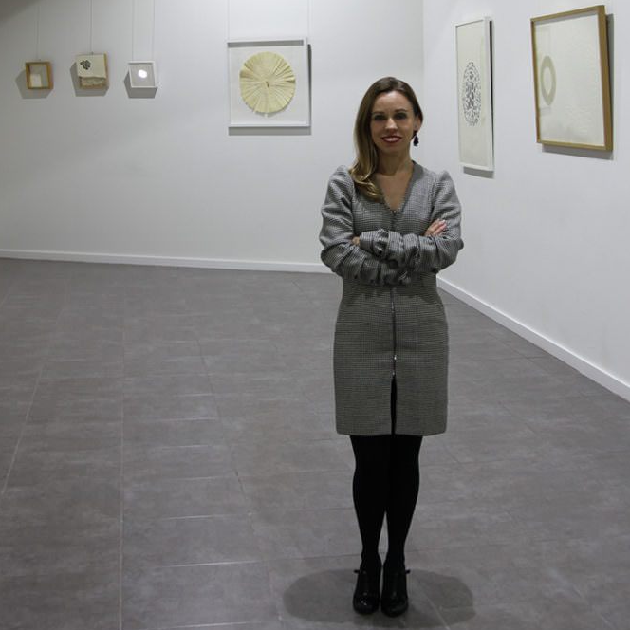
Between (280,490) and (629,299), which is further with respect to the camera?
(629,299)

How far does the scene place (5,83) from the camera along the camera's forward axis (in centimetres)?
1008

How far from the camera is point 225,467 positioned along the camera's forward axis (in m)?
4.34

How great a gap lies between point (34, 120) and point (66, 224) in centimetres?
110

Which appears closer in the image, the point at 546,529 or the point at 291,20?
the point at 546,529

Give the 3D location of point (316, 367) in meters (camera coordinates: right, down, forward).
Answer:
(0.01, 0.32, 6.00)

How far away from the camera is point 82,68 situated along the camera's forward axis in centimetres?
979

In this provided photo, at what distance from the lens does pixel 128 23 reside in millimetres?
9621

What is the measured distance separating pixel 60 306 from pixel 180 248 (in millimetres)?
2286

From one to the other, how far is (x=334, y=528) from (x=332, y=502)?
0.85 ft

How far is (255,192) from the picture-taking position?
31.7 feet

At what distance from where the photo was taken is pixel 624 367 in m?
5.27

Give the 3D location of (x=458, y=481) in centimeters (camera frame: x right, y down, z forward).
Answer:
(61, 70, 415)

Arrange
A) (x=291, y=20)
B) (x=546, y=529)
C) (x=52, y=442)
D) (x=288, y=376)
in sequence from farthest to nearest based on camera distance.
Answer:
(x=291, y=20) → (x=288, y=376) → (x=52, y=442) → (x=546, y=529)

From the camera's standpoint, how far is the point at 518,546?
3504 mm

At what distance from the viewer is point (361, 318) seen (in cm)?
294

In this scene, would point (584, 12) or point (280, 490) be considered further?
point (584, 12)

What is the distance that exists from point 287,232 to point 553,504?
612cm

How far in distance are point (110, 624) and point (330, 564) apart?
0.79 metres

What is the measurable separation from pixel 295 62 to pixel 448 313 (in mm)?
3126

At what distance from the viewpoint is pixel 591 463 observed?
170 inches

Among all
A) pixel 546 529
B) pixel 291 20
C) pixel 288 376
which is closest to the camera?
pixel 546 529

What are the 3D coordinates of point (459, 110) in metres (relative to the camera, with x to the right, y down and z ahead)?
(1.15, -1.62, 7.78)
